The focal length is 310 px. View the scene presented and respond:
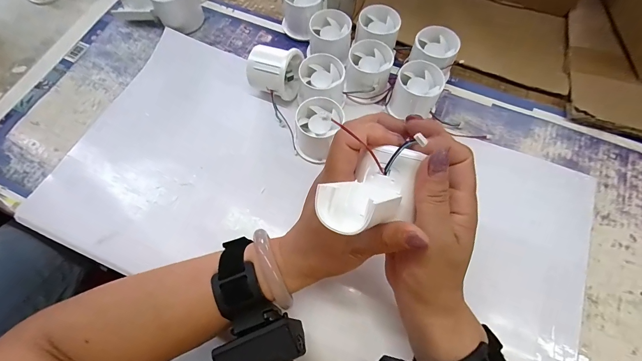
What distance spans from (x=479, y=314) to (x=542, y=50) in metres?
0.364

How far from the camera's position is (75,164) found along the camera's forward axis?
355 mm

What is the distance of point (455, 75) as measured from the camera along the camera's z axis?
0.407 m

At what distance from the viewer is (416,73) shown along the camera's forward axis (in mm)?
359

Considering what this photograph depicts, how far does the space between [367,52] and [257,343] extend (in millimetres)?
325

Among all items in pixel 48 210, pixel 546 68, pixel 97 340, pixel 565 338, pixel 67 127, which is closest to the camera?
pixel 97 340

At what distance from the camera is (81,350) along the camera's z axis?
0.750 ft

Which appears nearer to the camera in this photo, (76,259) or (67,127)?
(67,127)

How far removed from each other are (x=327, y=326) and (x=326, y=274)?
0.085 meters

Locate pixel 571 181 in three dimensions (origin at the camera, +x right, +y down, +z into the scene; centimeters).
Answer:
(27.2, 0.1, 34.0)

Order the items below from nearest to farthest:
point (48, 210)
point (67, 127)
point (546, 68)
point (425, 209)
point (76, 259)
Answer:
1. point (425, 209)
2. point (48, 210)
3. point (67, 127)
4. point (546, 68)
5. point (76, 259)

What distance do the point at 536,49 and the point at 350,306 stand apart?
1.402 feet

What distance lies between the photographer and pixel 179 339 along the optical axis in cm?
24.5

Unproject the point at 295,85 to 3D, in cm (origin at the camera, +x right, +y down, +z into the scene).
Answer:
(-3.1, -11.6, 38.4)

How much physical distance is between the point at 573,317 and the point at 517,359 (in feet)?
0.228

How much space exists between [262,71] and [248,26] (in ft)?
0.437

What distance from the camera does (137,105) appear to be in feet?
1.232

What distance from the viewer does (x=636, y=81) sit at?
1.258 feet

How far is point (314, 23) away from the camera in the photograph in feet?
1.258

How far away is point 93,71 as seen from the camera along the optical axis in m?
0.412

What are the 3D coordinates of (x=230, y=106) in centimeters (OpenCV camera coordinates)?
(-10.4, -8.5, 36.1)

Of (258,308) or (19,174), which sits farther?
(19,174)

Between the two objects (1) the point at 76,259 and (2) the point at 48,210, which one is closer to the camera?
(2) the point at 48,210
